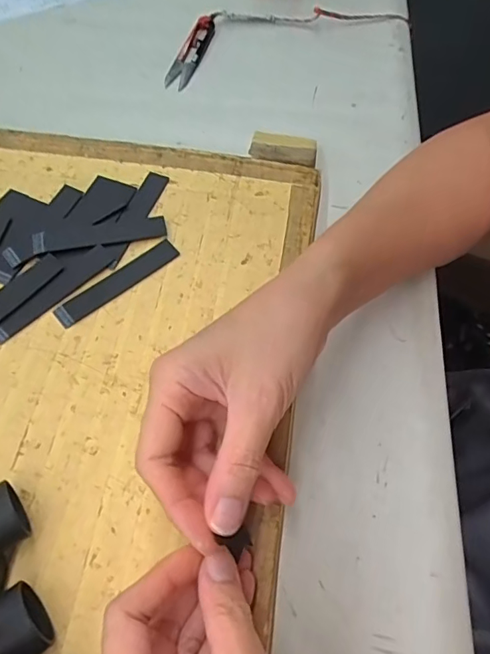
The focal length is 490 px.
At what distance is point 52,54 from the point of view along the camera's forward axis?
1.534 feet

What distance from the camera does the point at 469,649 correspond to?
0.796 ft

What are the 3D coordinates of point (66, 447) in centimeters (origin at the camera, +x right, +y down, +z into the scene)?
(-10.2, 6.9, 27.8)

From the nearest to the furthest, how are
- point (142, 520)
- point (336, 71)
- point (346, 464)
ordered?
point (142, 520) < point (346, 464) < point (336, 71)

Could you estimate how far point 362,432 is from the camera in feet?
0.98

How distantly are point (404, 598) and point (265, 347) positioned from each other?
6.08 inches

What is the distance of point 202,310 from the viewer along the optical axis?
1.062 feet

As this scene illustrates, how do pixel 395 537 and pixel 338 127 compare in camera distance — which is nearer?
pixel 395 537

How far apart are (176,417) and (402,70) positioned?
42.5 centimetres

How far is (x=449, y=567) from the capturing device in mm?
260

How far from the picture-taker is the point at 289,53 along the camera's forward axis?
481 mm

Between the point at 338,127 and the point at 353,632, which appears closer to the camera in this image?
the point at 353,632

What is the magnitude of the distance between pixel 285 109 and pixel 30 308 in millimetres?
288

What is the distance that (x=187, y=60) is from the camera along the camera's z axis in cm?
47.1

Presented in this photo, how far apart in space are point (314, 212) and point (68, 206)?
0.18m

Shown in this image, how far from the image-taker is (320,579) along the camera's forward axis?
10.17 inches

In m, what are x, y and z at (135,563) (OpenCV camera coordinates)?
(-0.057, 0.122, 0.251)

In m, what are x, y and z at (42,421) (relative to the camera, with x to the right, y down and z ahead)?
(-0.119, 0.055, 0.285)

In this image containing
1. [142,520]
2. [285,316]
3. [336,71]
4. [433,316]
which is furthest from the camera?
[336,71]

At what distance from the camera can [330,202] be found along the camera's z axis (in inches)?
15.18

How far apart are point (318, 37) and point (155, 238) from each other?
314 mm

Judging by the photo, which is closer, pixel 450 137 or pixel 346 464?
pixel 346 464

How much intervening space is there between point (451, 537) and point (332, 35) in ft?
1.57
